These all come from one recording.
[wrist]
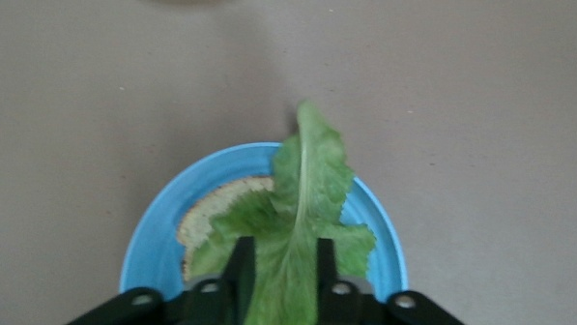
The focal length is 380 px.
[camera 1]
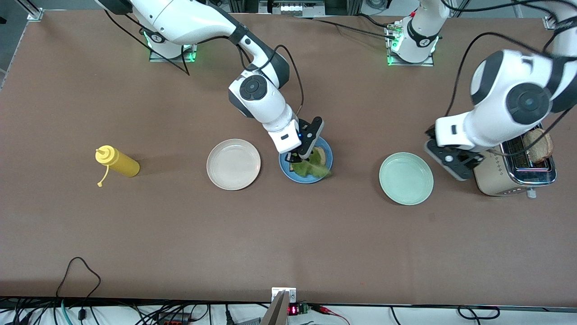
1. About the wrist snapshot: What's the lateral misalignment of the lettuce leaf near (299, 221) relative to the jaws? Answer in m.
right 0.003 metres
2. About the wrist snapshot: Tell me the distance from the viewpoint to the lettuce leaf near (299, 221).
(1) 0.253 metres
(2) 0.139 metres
(1)
